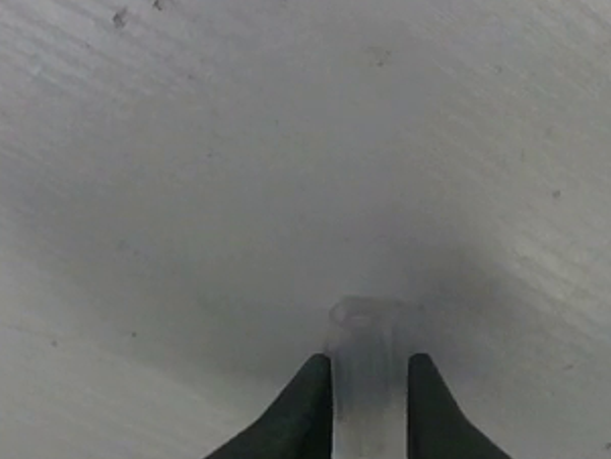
farthest of pixel <534, 3> and pixel <230, 401> = Pixel <230, 401>
farthest of pixel <547, 175> and pixel <68, 317> = Pixel <68, 317>
farthest of pixel <96, 53> and pixel <92, 376> = Pixel <92, 376>
